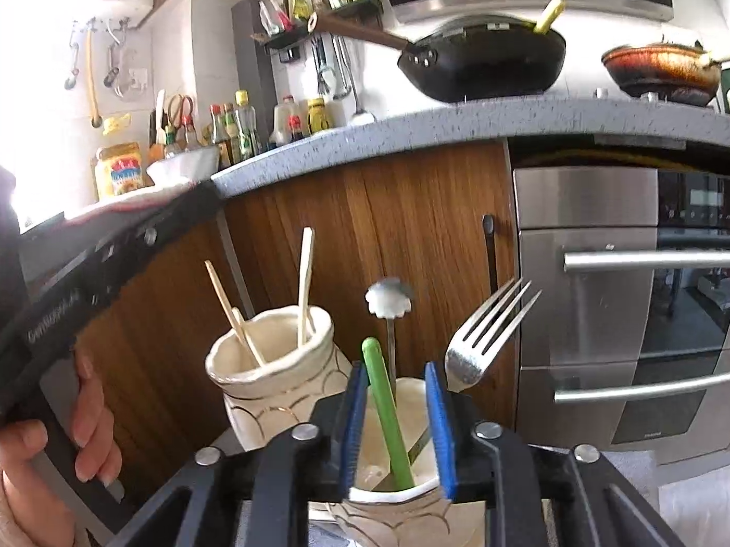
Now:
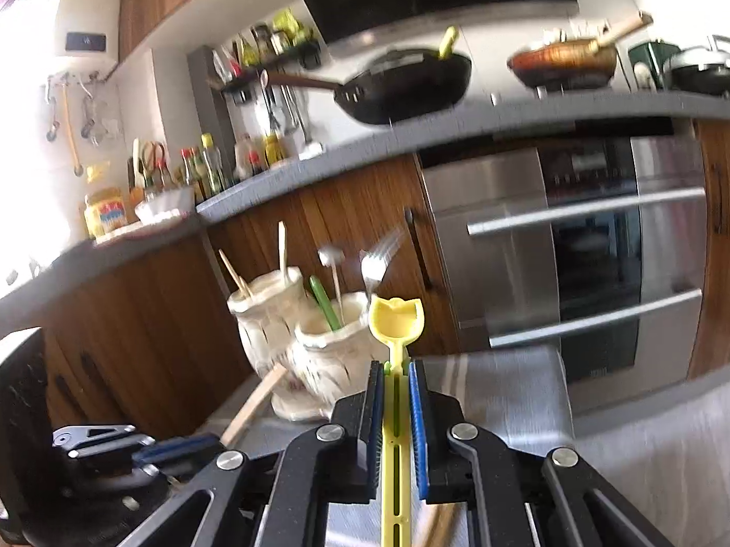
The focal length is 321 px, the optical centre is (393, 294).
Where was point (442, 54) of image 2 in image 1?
[539, 26]
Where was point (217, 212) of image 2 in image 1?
[234, 183]
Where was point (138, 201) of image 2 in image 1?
[156, 160]
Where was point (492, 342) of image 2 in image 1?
[557, 396]
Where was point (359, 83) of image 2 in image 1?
[433, 46]
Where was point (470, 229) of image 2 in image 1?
[567, 259]
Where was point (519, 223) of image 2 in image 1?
[625, 261]
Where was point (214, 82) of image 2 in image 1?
[258, 36]
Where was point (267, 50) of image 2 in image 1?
[322, 5]
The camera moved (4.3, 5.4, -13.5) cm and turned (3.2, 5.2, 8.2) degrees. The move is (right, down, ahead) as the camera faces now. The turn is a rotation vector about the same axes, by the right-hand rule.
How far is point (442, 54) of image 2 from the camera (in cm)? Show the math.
In image 1: (539, 26)
Lens distortion: too large to triangulate
Depth by eye ≈ 53.7 cm
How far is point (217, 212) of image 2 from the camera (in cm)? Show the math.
In image 1: (234, 183)
Lens distortion: too large to triangulate
Depth by eye ≈ 55.5 cm
